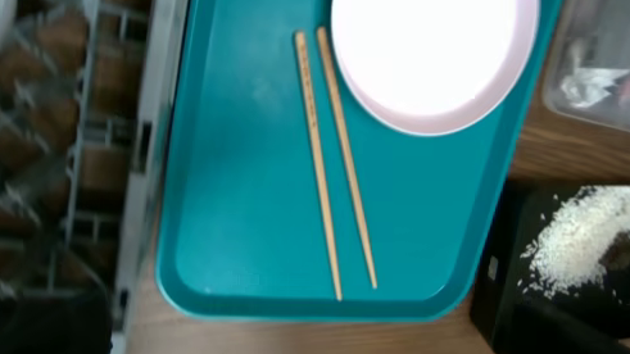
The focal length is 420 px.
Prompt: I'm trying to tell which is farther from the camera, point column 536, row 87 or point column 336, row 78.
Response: point column 536, row 87

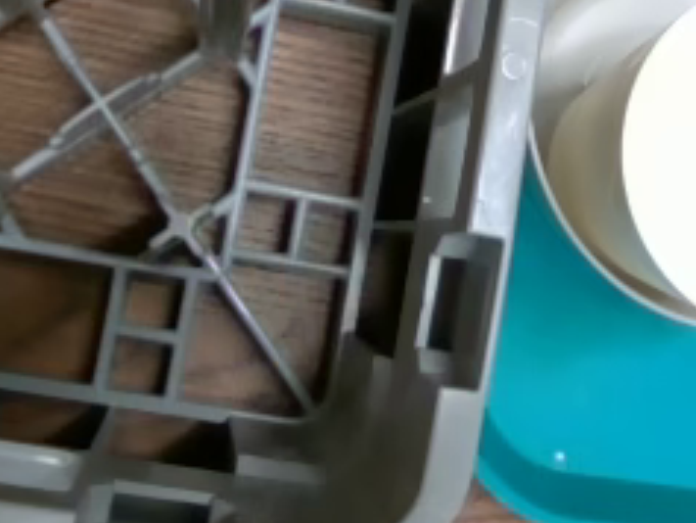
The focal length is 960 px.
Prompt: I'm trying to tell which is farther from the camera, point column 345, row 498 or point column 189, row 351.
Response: point column 189, row 351

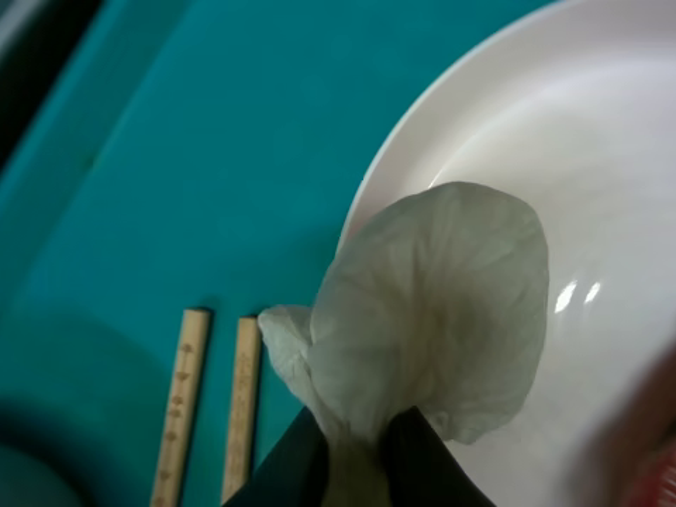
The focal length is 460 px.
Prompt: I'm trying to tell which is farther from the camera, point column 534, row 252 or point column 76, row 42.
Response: point column 76, row 42

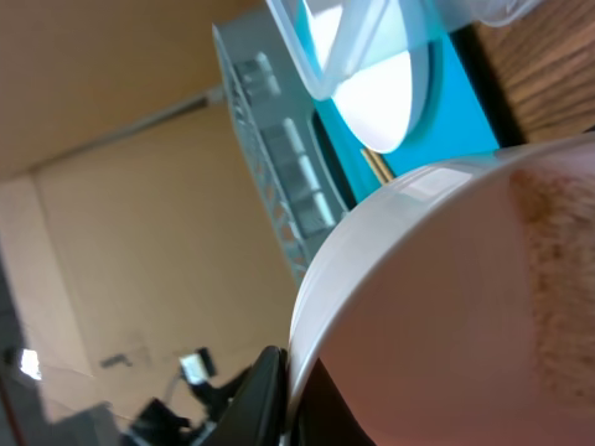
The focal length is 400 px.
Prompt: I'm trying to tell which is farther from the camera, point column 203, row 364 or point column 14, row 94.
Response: point column 14, row 94

